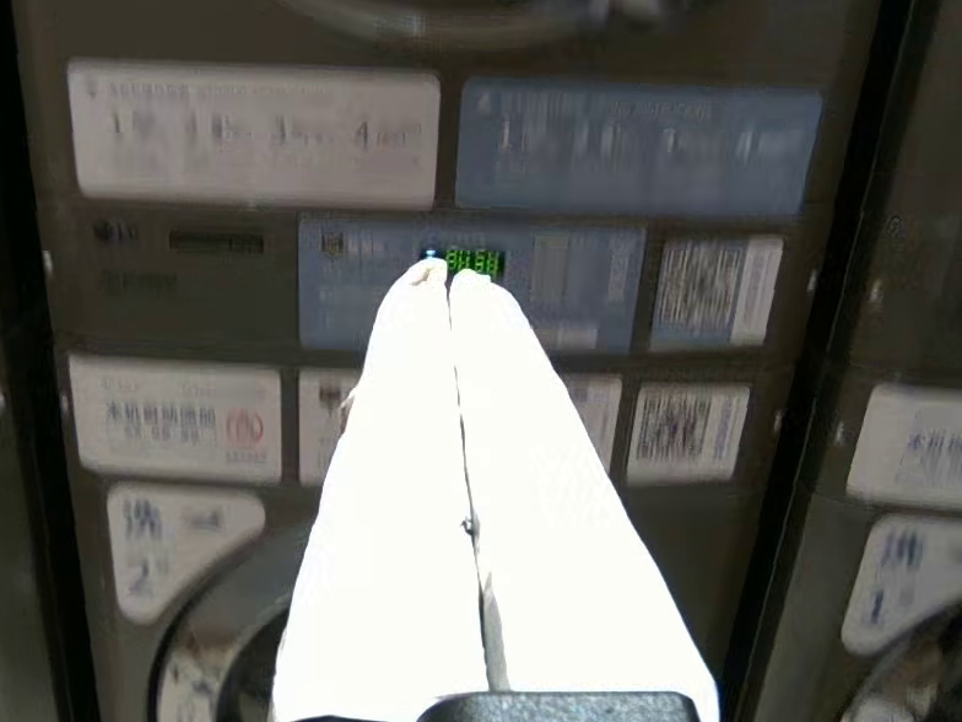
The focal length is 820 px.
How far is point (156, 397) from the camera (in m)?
0.709
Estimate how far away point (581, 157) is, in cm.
62.9
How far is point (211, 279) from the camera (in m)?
0.666
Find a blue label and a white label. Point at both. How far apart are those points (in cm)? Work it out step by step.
Blue label: at (577, 146), depth ≈ 62.5 cm
White label: at (228, 134), depth ≈ 62.2 cm
Difference across the image ≈ 26.8 cm
Depth difference = 62.5 − 62.2 = 0.3 cm
Straight-line distance = √(difference across the image² + depth difference²) = √(26.8² + 0.3²) = 26.8 cm
